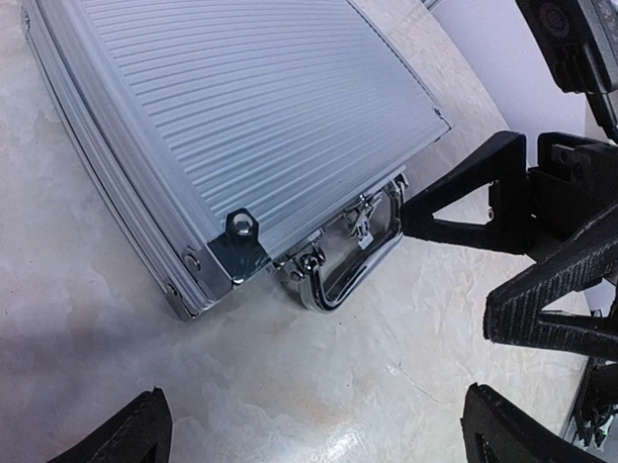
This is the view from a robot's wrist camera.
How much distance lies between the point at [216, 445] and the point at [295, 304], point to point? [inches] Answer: About 3.1 inches
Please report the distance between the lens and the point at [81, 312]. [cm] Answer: About 12.1 centimeters
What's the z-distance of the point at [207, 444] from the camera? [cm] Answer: About 12.7 centimeters
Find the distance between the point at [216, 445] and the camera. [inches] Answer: About 5.1 inches
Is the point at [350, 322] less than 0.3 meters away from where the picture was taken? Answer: Yes
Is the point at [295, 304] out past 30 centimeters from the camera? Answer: No
